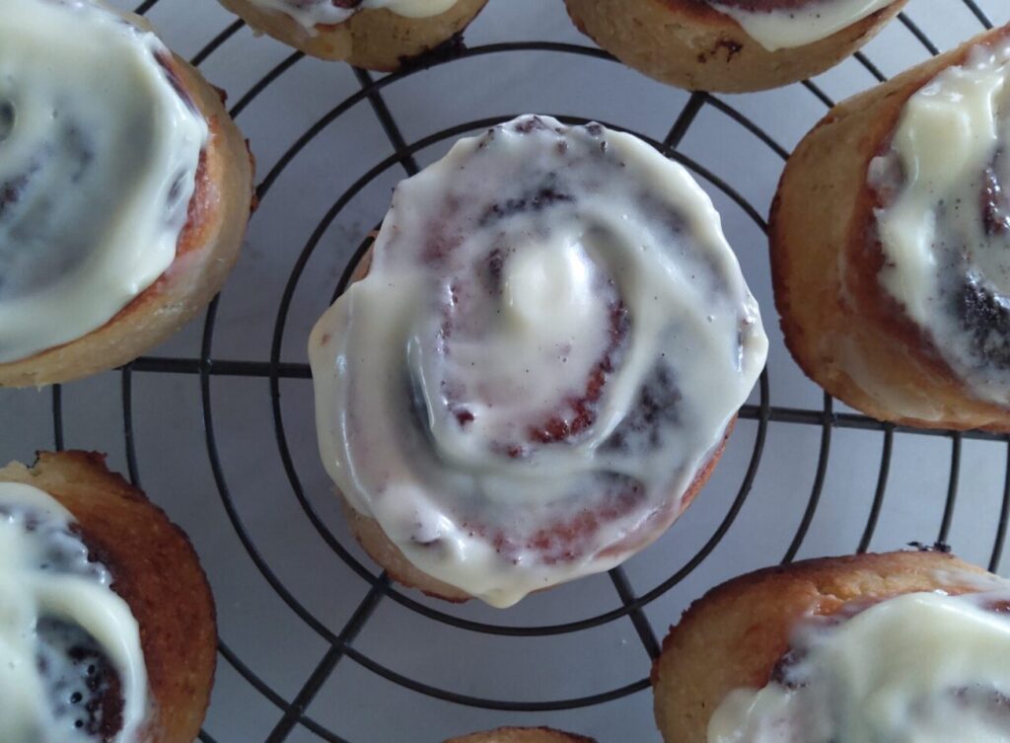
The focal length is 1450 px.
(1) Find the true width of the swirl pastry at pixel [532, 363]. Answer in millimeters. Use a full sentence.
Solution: A grasp on the swirl pastry at pixel [532, 363] requires a jaw opening of about 76 mm.
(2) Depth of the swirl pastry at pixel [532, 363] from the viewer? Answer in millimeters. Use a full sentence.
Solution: From the lens, the swirl pastry at pixel [532, 363] is about 220 mm away.
